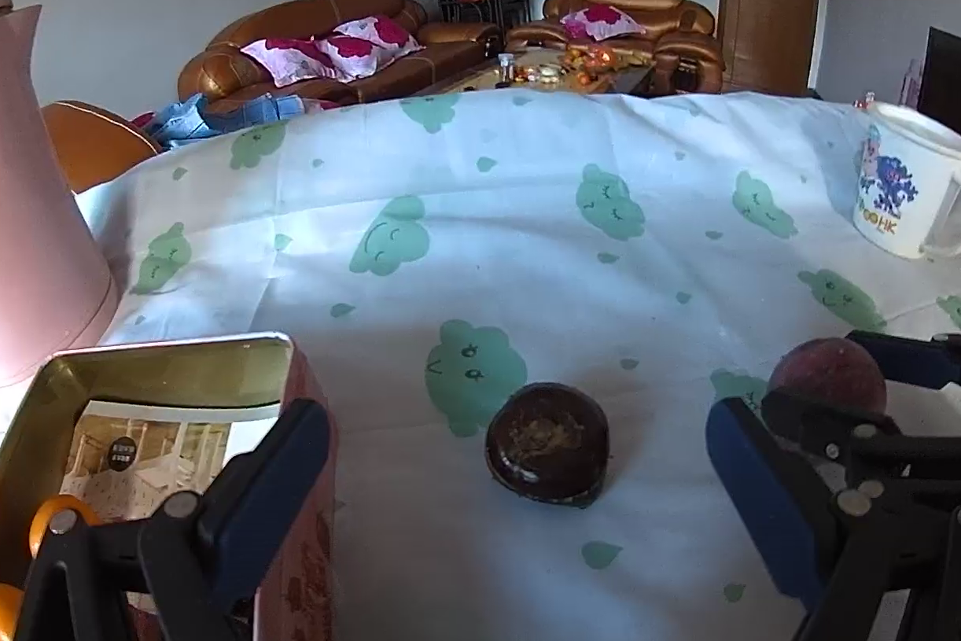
**Tell me if the dark brown round fruit at (549, 438) would slide into a 3.8 inches opening without touching the sides. (Y/N)**
Y.

**what is distance of the white mug to the camera
Report lengths in inches. Round it. Number only.**
9

**how far away is the dark brown round fruit at (549, 438) from the camera in this shot
Report lengths in inches. Round it. Number only.**
6

**How far is it from the dark brown round fruit at (549, 438) over to the white mug at (915, 164), in inches? Round it. Number only.**
12

